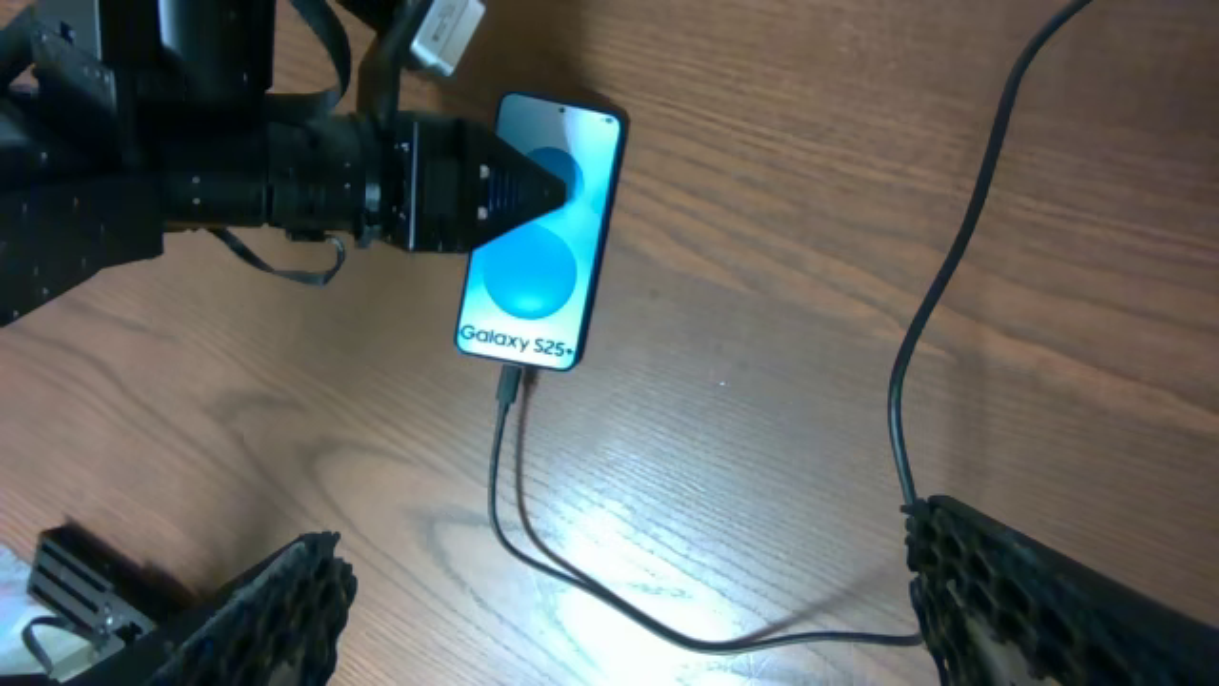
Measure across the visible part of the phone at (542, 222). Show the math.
Actual size ≈ 15.7 cm
Endpoints: (515, 361), (566, 103)
Size in pixels = √((566 - 515)² + (361 - 103)²) = 263 px
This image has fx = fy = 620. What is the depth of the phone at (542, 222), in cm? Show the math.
Distance from the camera = focal length × actual size / size in pixels = 620 × 15.7 / 263 = 37.0 cm
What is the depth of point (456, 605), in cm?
41.7
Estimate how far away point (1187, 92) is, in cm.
28.3
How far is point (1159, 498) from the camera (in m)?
0.287
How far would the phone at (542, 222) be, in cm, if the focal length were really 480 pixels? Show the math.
Distance from the camera = focal length × actual size / size in pixels = 480 × 15.7 / 263 = 28.7 cm
